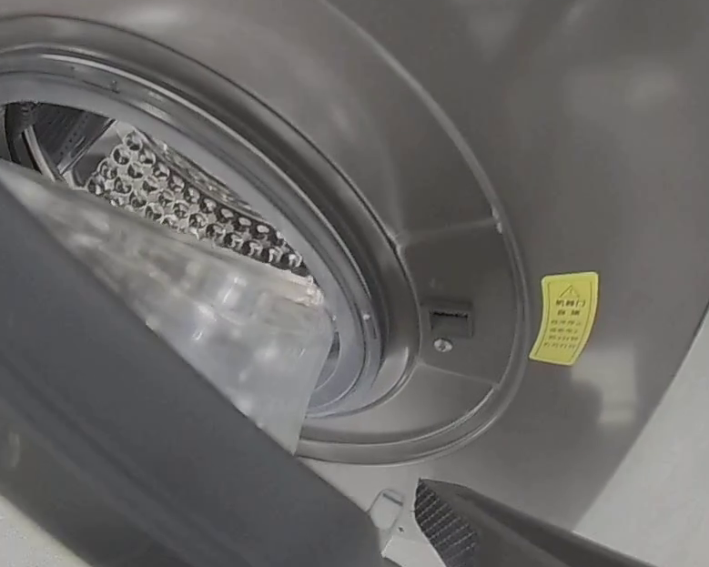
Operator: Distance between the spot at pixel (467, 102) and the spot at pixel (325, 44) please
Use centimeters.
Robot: I'd say 3.9 centimetres.
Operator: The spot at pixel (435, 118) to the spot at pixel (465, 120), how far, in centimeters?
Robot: I'd say 0.8 centimetres.
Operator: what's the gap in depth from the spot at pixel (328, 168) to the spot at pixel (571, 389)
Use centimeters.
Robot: It's 4.3 centimetres deeper.
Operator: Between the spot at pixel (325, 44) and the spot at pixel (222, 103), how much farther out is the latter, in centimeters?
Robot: I'd say 3.2 centimetres.
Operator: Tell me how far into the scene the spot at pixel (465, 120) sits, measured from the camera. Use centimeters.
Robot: It's 12.4 centimetres away.
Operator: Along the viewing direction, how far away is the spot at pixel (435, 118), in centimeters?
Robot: It's roughly 12.6 centimetres from the lens.
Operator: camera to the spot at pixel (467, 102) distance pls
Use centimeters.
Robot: It's roughly 11.9 centimetres from the lens.
